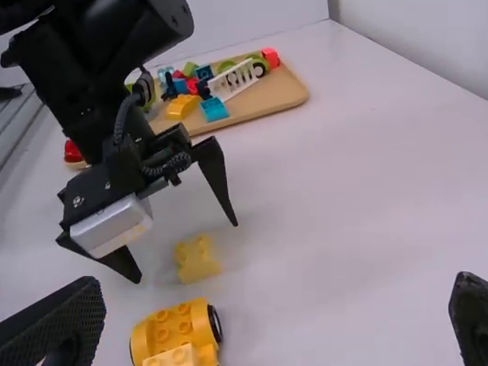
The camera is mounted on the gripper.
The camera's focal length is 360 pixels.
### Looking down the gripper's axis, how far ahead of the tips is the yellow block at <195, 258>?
175 millimetres.

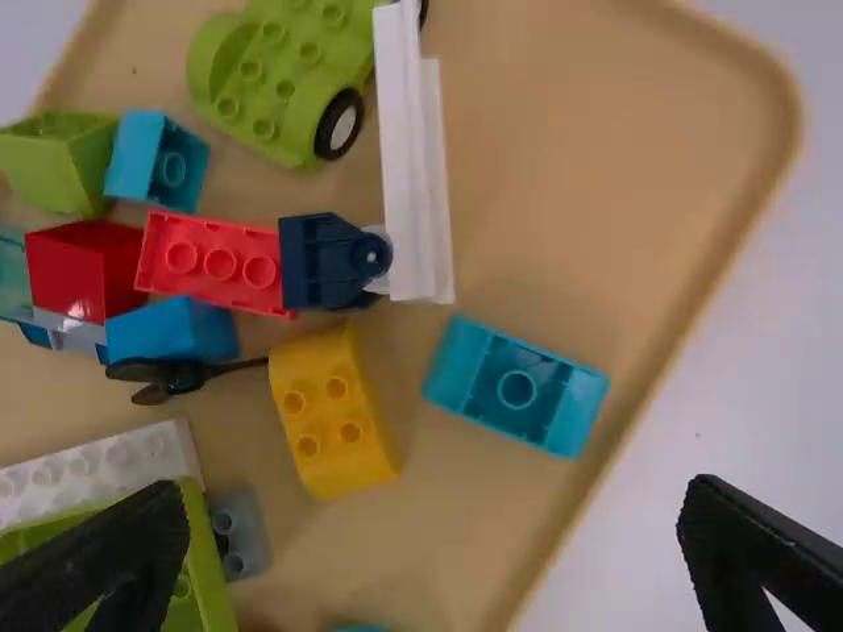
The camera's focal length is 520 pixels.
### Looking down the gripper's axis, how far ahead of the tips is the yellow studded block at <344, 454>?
71 millimetres.

